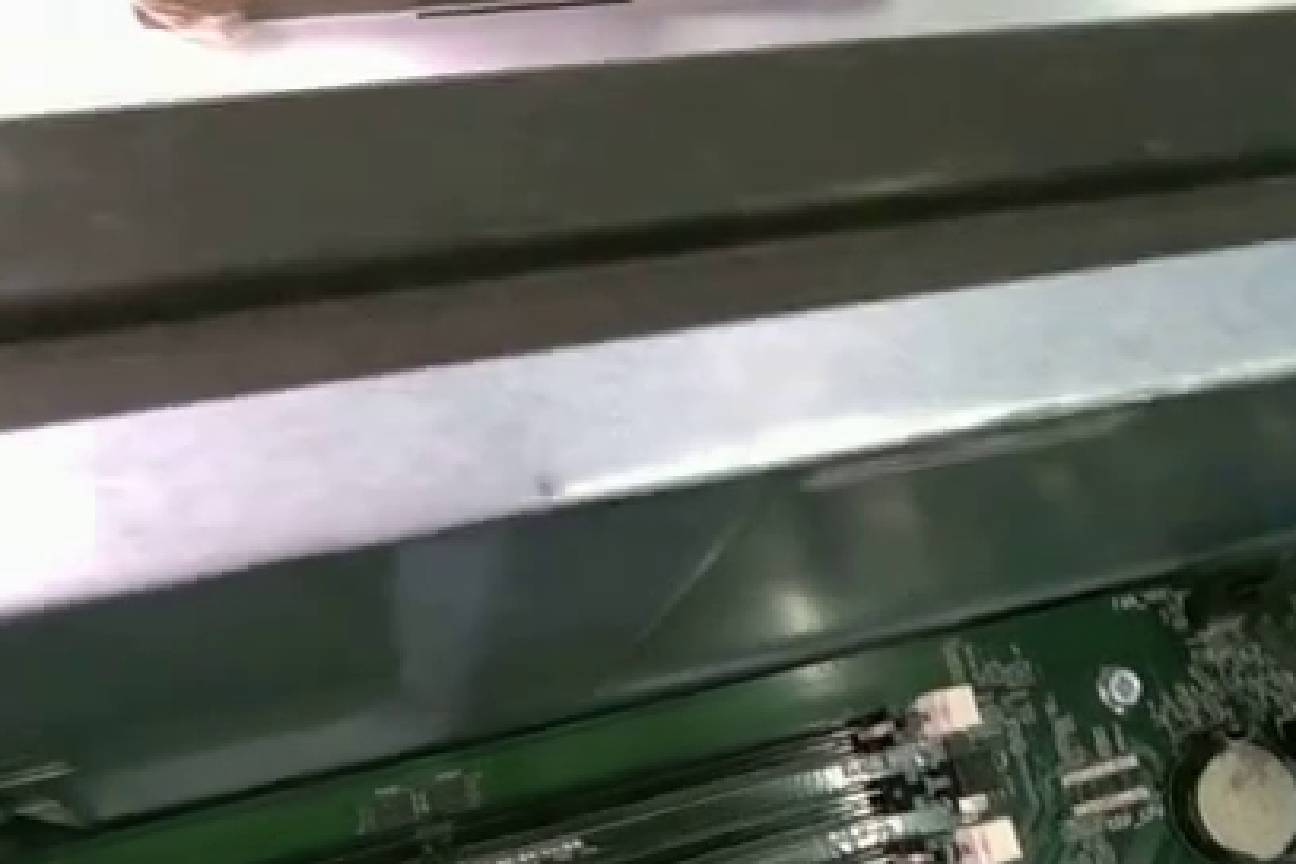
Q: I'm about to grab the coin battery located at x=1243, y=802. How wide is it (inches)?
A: 0.8 inches wide.
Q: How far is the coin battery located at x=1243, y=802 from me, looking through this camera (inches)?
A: Somewhere near 8.3 inches.
